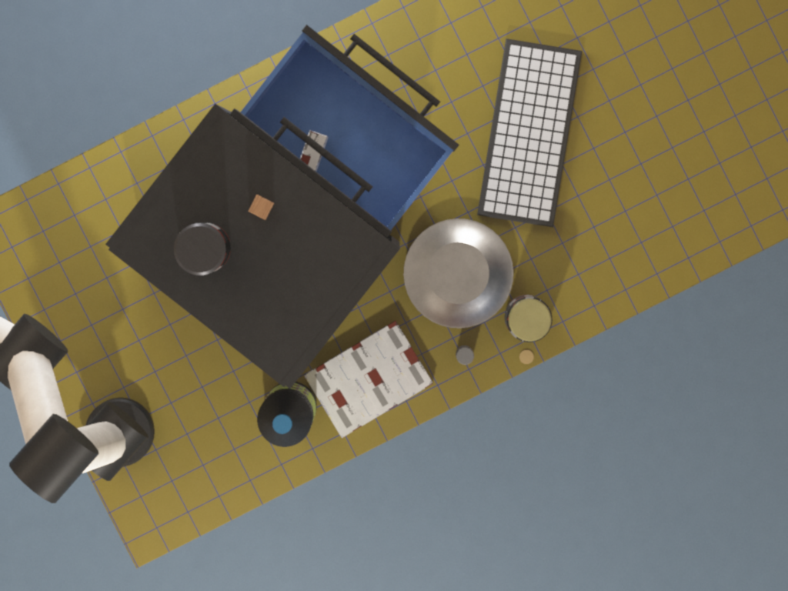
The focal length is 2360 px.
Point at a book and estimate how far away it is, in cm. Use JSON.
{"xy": [368, 378], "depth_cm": 399.0}
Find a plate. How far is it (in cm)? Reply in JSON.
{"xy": [458, 273], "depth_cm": 400.4}
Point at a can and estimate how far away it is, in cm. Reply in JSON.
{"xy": [202, 248], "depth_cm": 335.9}
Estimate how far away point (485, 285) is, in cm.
400.5
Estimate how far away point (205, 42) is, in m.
4.651
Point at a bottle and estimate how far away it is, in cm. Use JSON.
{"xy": [287, 415], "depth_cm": 372.3}
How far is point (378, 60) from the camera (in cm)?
361.7
